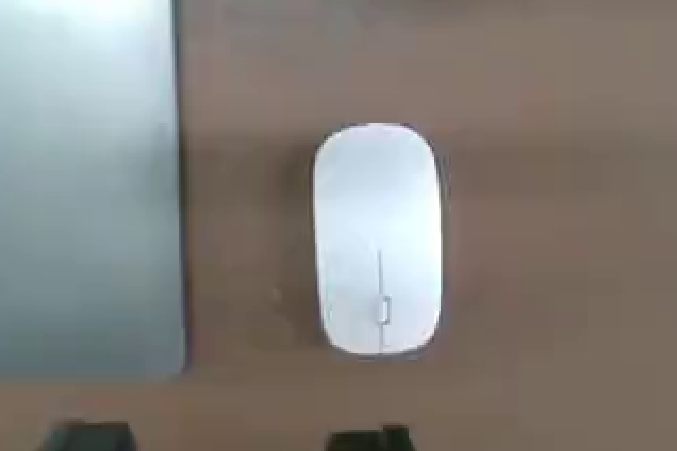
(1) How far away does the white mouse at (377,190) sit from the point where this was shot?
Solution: Looks like 38.0 centimetres.
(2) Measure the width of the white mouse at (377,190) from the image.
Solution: I'd put it at 5.8 centimetres.
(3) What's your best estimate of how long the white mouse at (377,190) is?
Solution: That's around 11.1 centimetres.
